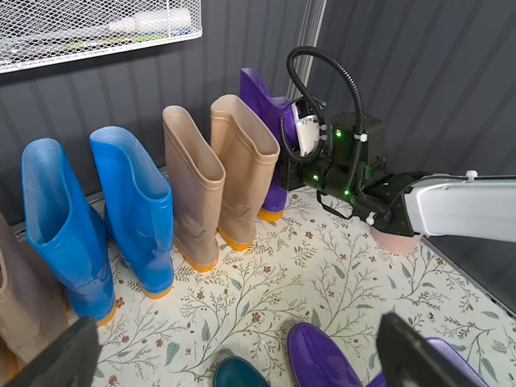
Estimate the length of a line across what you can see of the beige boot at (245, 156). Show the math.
Real size ≈ 25.7 cm
Opposite edges: (240, 99), (253, 238)
Size in pixels = √((253 - 240)² + (238 - 99)²) = 140 px
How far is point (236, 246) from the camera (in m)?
0.60
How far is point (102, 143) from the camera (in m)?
0.40
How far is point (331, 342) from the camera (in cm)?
47.3
